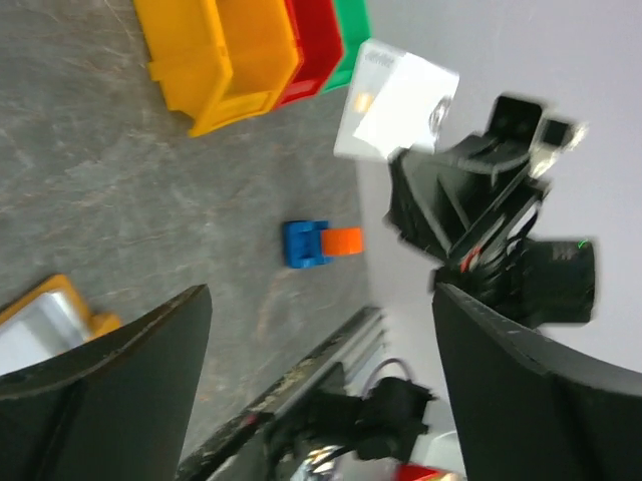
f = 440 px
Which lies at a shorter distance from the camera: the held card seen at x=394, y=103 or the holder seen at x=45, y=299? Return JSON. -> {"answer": "held card"}
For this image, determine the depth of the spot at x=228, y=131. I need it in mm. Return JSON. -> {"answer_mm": 443}
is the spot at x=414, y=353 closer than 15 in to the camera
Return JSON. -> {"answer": false}
